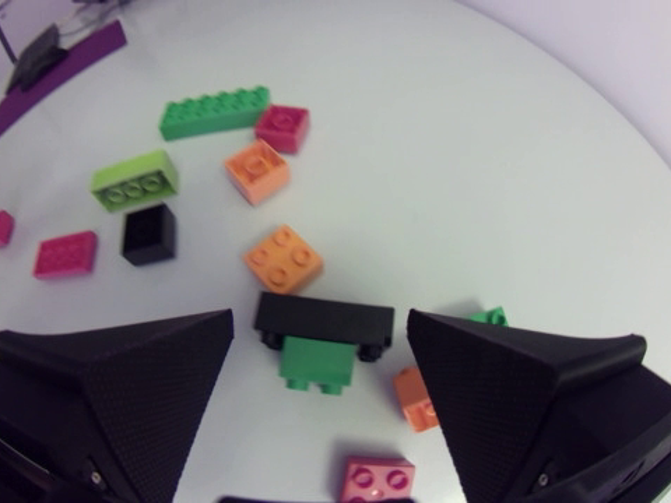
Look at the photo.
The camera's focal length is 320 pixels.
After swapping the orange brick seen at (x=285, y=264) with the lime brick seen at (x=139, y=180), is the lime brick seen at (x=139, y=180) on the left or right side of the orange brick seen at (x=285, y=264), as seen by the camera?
Right.
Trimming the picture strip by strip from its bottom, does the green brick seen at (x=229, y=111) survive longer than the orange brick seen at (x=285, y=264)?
Yes.
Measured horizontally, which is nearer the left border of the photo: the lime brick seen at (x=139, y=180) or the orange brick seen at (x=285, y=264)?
The lime brick.
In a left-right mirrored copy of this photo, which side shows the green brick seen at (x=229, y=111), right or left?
Right.
